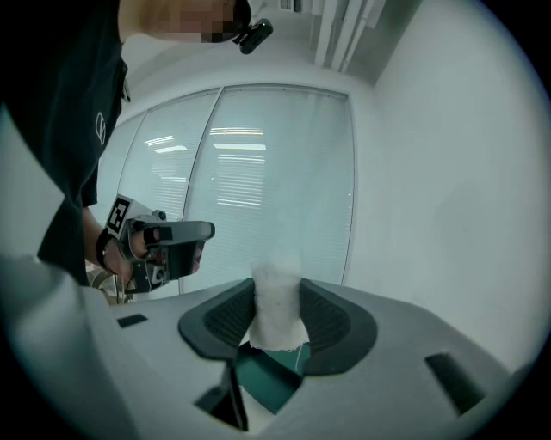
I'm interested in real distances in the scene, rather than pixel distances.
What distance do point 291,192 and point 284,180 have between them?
8.0 centimetres

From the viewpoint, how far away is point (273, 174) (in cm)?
76.2

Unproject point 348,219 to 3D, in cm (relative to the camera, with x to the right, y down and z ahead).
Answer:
(41.6, 1.3, 69.6)

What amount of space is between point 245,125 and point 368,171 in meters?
0.884

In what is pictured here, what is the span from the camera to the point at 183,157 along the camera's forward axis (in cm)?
81.8

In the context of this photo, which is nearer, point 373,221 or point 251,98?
point 373,221

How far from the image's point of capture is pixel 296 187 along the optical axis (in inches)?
29.24

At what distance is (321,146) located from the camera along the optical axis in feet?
2.469

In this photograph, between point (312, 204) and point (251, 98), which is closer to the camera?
point (312, 204)

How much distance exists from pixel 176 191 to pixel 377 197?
1.350 meters

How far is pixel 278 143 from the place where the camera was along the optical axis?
779mm

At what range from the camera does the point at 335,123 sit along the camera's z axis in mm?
760

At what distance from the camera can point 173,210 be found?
0.785m

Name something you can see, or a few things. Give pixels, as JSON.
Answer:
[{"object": "green box", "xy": [267, 378]}]

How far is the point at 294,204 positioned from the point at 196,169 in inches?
28.51

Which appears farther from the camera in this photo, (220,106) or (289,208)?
(220,106)

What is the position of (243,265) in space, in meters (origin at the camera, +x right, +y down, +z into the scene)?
(-0.196, 0.283, 0.729)

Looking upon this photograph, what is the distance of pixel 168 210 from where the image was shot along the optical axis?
2.587 ft
